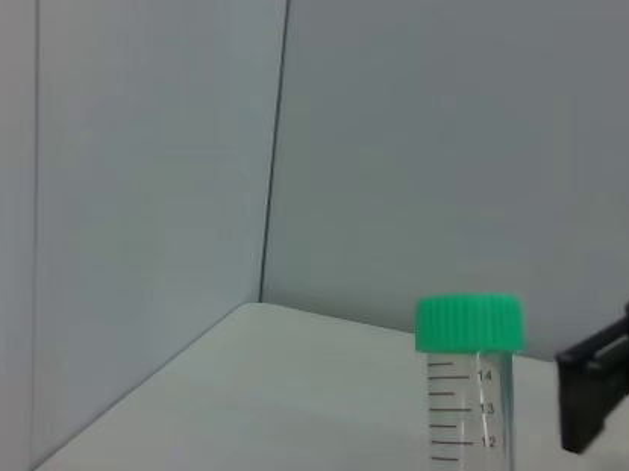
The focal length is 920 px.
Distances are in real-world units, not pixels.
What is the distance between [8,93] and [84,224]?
11.6 cm

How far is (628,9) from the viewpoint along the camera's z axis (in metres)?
0.751

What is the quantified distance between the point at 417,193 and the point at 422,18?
0.491 feet

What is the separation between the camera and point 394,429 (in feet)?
2.180

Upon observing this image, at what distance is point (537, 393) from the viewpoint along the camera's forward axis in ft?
2.490

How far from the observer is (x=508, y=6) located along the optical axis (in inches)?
30.56

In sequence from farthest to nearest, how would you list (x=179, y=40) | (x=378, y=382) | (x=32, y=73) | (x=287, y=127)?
1. (x=287, y=127)
2. (x=378, y=382)
3. (x=179, y=40)
4. (x=32, y=73)

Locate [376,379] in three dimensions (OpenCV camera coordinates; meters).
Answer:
(0.050, 0.116, 0.744)

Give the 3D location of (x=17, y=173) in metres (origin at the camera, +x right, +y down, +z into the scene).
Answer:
(-0.157, -0.033, 0.482)

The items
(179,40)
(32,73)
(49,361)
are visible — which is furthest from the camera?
(179,40)

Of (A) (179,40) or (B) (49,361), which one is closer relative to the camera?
(B) (49,361)

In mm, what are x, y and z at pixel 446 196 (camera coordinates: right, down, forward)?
(116, -35, 827)

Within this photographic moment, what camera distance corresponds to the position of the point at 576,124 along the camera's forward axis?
78.1cm

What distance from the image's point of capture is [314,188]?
2.833ft

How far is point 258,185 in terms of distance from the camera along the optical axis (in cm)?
84.1

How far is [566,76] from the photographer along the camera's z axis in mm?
775

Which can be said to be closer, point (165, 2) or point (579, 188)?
point (165, 2)

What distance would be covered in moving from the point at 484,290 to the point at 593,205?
118mm

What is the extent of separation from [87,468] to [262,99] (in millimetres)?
377

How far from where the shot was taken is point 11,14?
0.454m

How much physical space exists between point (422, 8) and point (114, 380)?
15.98 inches

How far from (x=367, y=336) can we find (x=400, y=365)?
64 millimetres
